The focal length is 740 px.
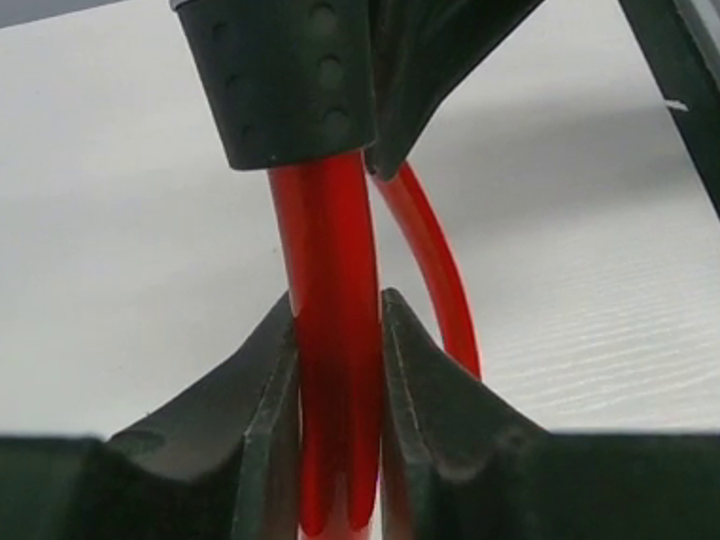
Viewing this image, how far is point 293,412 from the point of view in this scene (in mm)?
101

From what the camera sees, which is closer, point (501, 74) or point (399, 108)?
point (399, 108)

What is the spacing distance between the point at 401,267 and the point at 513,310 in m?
0.067

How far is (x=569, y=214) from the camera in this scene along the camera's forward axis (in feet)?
1.361

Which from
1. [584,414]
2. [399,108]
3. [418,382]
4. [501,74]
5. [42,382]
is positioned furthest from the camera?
[501,74]

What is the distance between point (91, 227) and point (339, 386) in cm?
39.9

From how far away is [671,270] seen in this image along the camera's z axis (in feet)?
1.273

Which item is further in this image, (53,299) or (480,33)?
(53,299)

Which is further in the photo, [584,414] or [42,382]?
[42,382]

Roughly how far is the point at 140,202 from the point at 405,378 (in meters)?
0.407

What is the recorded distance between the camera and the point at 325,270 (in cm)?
10.4

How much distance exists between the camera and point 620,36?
0.472 m

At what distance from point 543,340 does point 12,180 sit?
0.369 m

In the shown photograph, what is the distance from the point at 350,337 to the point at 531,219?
32.6cm

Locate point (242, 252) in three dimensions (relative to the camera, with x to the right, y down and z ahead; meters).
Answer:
(-0.070, -0.011, 0.440)

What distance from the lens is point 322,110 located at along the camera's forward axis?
9.5cm

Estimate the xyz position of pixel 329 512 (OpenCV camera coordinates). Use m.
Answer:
(-0.005, 0.037, 0.116)

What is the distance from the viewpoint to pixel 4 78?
55.8 cm

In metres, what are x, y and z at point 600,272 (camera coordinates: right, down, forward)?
(0.128, 0.001, 0.394)

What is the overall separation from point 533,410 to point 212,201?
9.13 inches

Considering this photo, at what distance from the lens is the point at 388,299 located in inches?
5.32

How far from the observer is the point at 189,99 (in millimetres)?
511

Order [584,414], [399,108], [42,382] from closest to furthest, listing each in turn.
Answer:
[399,108]
[584,414]
[42,382]
